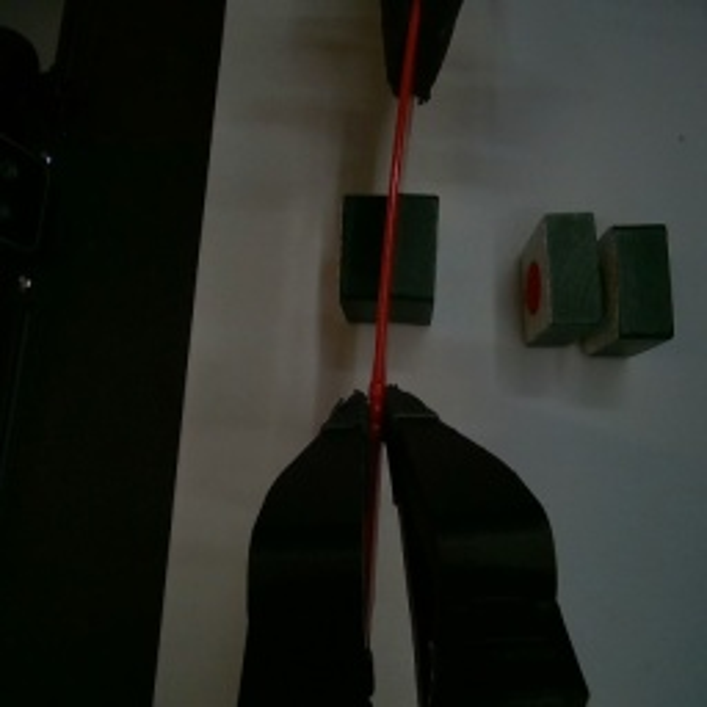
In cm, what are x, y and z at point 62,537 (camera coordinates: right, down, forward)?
(-15.4, 7.2, 22.4)

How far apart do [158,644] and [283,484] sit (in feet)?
0.57

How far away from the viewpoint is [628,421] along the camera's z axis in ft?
0.68

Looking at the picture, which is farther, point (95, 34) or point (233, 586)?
point (95, 34)

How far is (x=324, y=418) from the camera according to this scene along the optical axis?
0.22 meters

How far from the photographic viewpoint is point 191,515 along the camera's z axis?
0.22 meters

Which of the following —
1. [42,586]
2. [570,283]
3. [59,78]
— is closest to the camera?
[570,283]

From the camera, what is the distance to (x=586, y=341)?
208mm

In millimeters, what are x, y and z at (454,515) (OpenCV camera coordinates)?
(17, 21, 75)

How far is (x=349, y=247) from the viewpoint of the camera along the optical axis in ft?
0.63

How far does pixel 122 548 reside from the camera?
220 mm

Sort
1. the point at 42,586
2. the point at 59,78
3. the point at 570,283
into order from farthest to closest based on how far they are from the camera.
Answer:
the point at 59,78, the point at 42,586, the point at 570,283

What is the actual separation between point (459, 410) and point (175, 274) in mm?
163

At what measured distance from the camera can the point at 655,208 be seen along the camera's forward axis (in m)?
0.22

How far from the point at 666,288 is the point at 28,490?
1.044ft

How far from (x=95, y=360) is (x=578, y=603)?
263 mm

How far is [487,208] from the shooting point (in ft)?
0.75

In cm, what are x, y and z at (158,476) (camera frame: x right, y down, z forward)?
(-10.3, 4.8, 22.4)

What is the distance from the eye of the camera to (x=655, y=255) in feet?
0.59

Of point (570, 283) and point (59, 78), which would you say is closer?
point (570, 283)

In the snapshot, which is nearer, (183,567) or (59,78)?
(183,567)

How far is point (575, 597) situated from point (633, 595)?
26 mm

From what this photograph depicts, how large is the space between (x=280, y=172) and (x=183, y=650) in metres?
0.19
